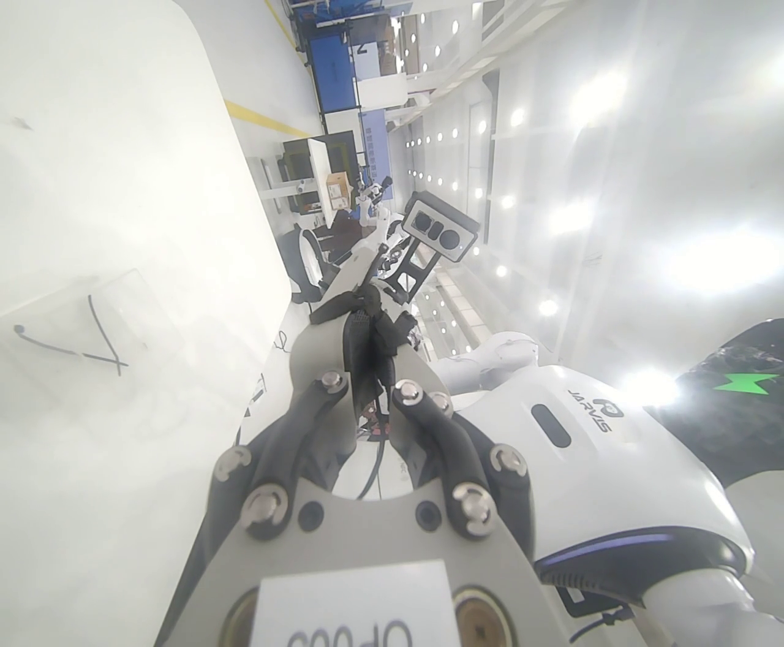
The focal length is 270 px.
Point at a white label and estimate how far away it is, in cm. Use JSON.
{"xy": [351, 604], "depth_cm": 4.8}
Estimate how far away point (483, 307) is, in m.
5.744
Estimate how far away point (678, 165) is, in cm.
284.5
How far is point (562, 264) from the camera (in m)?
4.304
